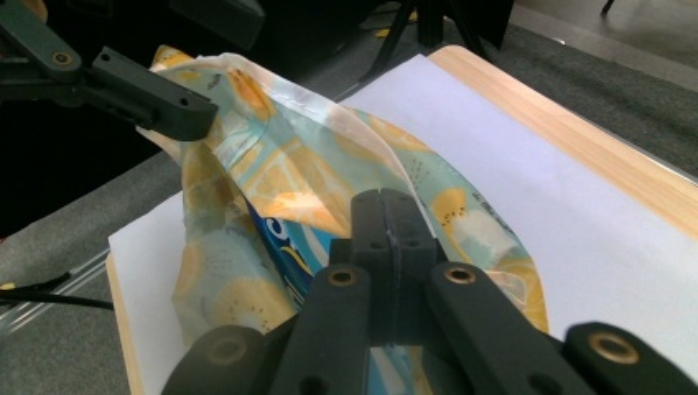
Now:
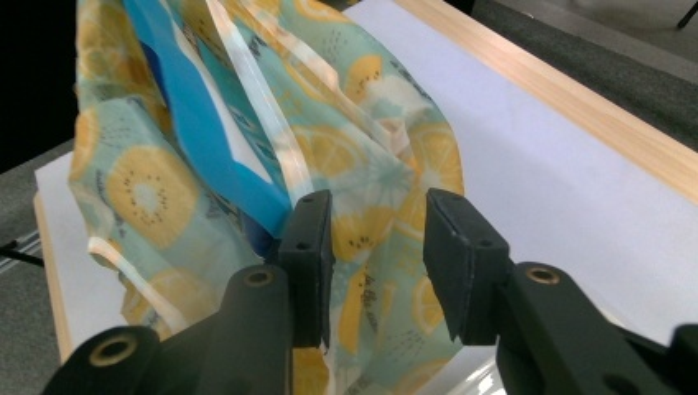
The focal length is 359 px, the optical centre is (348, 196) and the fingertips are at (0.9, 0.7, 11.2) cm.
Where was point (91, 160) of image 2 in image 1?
[195, 286]
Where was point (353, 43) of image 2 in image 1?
[435, 175]
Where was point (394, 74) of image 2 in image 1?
[478, 209]
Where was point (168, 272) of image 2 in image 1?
out of view
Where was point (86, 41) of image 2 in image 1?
[189, 180]
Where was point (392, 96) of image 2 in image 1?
[479, 235]
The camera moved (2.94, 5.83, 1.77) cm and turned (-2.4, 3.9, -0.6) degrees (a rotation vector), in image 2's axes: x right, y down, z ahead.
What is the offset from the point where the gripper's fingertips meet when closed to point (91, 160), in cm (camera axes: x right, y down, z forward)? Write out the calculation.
Match in image 1: (195, 286)
Lens distortion: small
Without the rotation = (195, 286) rotated by (2.4, -3.9, 0.6) degrees = (166, 271)
Disparity in y = 271 - 160 = 111 px
Pixels from centre = 271 - 196 = 75 px
Depth = (focal length * move down - pixels from centre * move ahead) / disparity = (359 * 5.83 - 75 * 1.77) / 111 = (2092.97 - 132.75) / 111 = 1960.22 / 111 = 17.7 cm
Right of the camera = (x - centre x) * depth / focal length = (91 - 348) * 17.7 / 359 = -12.7 cm
Down from the camera = (y - centre y) * depth / focal length = (160 - 196) * 17.7 / 359 = -1.8 cm
From the fingertips = (right, down, depth) - fingertips = (-12.7, -1.8, 17.7) - (0.9, 0.7, 11.2) = (-13.6, -2.5, 6.5) cm
Between the fingers? no
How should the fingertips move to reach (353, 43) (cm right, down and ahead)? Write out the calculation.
Match in image 1: (435, 175)
Lens distortion: small
Without the rotation = (435, 175) rotated by (2.4, -3.9, 0.6) degrees = (410, 161)
Disparity in y = 161 - 43 = 118 px
Pixels from centre = 161 - 196 = -35 px
Depth = (focal length * move down - pixels from centre * move ahead) / disparity = (359 * 5.83 - (-35) * 1.77) / 118 = (2092.97 - (-61.95)) / 118 = 2154.92 / 118 = 18.3 cm
Right of the camera = (x - centre x) * depth / focal length = (353 - 348) * 18.3 / 359 = 0.3 cm
Down from the camera = (y - centre y) * depth / focal length = (43 - 196) * 18.3 / 359 = -7.8 cm
From the fingertips = (right, down, depth) - fingertips = (0.3, -7.8, 18.3) - (0.9, 0.7, 11.2) = (-0.6, -8.5, 7.1) cm
Between the fingers? no
